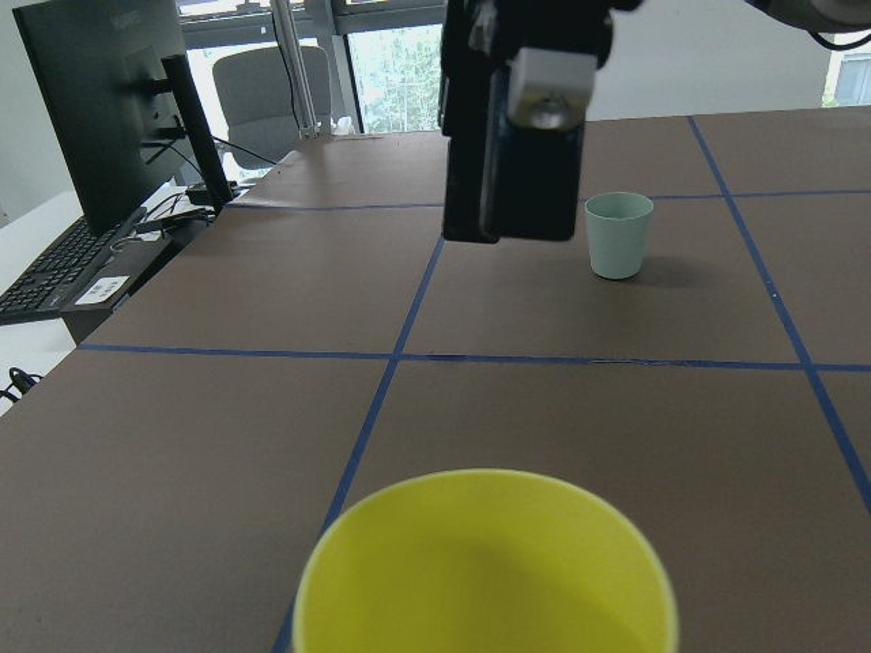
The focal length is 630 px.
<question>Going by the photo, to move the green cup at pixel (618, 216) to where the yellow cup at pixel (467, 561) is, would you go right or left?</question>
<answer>left</answer>
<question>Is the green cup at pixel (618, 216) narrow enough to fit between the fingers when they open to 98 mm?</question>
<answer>yes</answer>
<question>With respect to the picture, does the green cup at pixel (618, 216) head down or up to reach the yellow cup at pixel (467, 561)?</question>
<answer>down</answer>
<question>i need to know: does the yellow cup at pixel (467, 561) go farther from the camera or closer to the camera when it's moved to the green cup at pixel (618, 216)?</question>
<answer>farther</answer>
